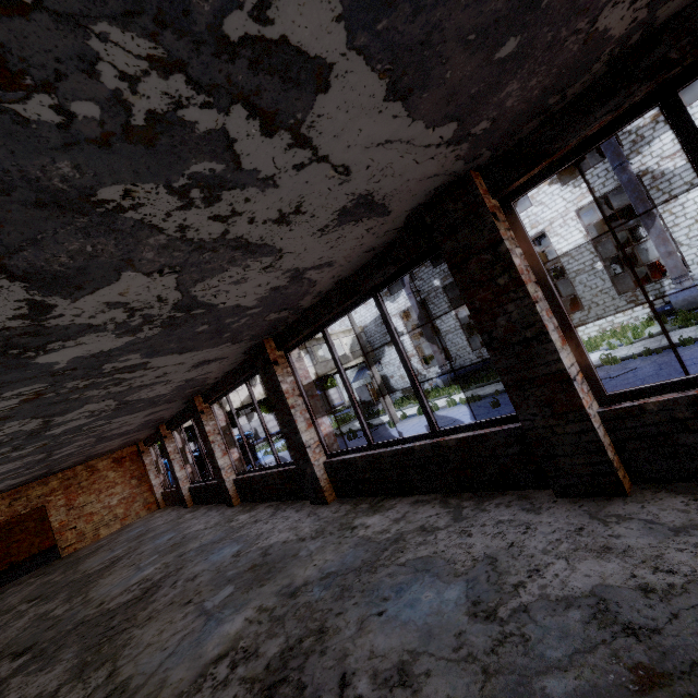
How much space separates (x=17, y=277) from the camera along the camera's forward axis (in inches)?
85.3

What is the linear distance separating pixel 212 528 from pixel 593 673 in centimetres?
814

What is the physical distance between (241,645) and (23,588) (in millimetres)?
12557

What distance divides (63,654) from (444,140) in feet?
24.5

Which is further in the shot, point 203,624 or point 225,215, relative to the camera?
point 203,624

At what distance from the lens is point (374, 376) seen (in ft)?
65.3

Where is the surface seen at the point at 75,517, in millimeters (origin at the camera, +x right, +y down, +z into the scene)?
(-11369, 7012, 14523)

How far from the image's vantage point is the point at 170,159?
1787mm

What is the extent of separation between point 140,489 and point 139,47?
62.3ft

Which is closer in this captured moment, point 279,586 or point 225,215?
point 225,215

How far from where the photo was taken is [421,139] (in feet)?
8.19

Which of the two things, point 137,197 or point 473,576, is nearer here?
point 137,197

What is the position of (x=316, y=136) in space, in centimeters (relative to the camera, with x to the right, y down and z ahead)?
(-19, -125, 205)

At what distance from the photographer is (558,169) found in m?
3.06

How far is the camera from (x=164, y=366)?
5523mm

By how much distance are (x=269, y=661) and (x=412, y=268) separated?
13.4 ft

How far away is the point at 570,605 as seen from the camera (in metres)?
2.17

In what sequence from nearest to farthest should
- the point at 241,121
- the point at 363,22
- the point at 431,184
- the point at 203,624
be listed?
the point at 363,22 < the point at 241,121 < the point at 431,184 < the point at 203,624

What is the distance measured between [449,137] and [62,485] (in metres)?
19.0

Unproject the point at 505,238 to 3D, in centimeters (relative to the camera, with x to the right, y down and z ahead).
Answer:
(145, -103, 324)

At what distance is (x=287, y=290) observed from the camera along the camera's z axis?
14.5 feet

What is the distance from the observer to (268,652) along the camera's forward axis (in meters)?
2.93

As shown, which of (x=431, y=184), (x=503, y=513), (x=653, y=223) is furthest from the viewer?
(x=653, y=223)
